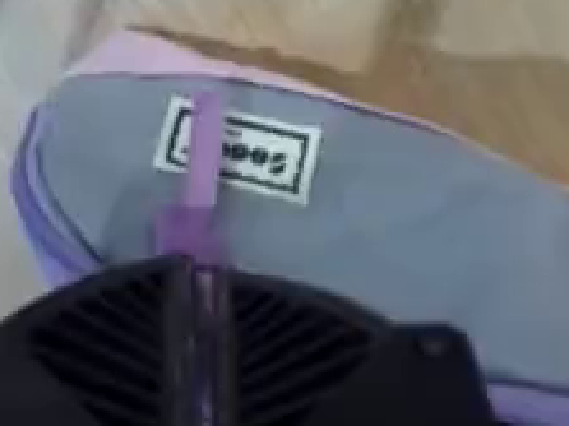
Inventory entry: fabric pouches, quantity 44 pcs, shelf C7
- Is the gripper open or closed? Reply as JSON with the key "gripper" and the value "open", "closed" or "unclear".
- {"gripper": "unclear"}
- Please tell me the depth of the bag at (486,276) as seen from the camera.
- approximately 8.7 inches
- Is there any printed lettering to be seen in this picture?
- Yes, there is.
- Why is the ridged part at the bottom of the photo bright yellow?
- The ridged part at the bottom is black, not bright yellow.
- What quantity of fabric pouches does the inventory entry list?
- 44 pcs
